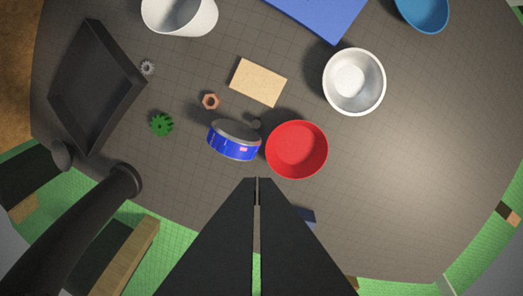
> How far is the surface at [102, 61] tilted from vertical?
Approximately 90 deg
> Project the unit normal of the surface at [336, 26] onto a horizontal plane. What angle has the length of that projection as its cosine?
Approximately 90 deg
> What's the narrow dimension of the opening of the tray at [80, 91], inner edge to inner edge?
Approximately 8 inches
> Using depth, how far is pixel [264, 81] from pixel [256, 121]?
Approximately 3 inches
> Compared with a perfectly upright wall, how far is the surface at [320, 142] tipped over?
Approximately 30 deg
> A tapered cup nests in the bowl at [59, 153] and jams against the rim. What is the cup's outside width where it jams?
Approximately 4 inches
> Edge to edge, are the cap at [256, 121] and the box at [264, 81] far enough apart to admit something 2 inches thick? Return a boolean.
False
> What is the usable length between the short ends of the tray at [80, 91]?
Approximately 9 inches
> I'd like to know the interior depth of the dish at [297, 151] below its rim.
Approximately 1 inch
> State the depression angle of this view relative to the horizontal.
Approximately 69 deg
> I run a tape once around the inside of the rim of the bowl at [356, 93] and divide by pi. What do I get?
Approximately 4 inches
